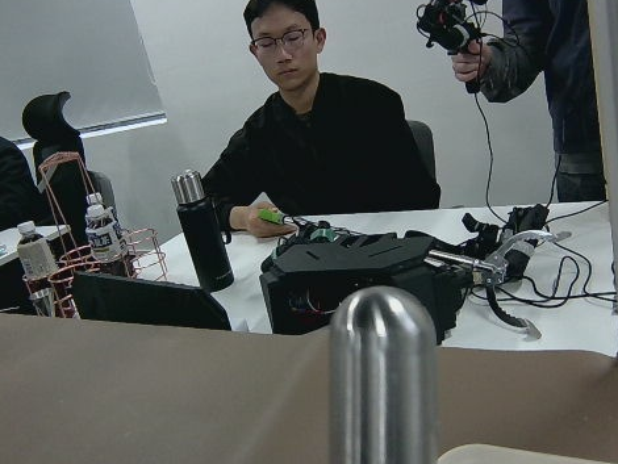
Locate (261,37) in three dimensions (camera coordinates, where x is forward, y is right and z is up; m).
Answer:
(1.549, -0.123, 0.500)

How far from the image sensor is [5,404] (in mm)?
778

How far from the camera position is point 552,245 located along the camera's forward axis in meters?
1.087

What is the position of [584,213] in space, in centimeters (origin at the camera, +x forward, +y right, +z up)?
(118.0, 54.2, 3.6)

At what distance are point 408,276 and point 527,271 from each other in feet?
0.968

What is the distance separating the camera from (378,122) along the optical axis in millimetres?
1594

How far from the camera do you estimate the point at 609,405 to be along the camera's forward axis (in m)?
0.510

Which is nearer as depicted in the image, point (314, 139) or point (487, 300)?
point (487, 300)

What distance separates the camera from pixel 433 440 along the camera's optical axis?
0.099 m

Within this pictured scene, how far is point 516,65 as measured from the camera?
4.710 ft

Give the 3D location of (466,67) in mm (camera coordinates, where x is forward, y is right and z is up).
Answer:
(1332, 350, 366)

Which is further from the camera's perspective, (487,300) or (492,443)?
(487,300)

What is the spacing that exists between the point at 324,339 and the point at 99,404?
273 mm

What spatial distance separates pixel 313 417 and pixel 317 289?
0.361 meters

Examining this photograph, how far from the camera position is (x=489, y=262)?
3.035 ft

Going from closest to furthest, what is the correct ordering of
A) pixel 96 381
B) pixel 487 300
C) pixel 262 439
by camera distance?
pixel 262 439 → pixel 96 381 → pixel 487 300

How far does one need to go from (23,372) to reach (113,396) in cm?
19.9

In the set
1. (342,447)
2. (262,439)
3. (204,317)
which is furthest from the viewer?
(204,317)

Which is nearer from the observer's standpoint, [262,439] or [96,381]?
[262,439]

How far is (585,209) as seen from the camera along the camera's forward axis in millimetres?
1192

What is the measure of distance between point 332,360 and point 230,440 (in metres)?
0.527

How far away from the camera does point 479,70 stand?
1.327 meters

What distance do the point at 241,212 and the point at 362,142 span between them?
0.367 meters
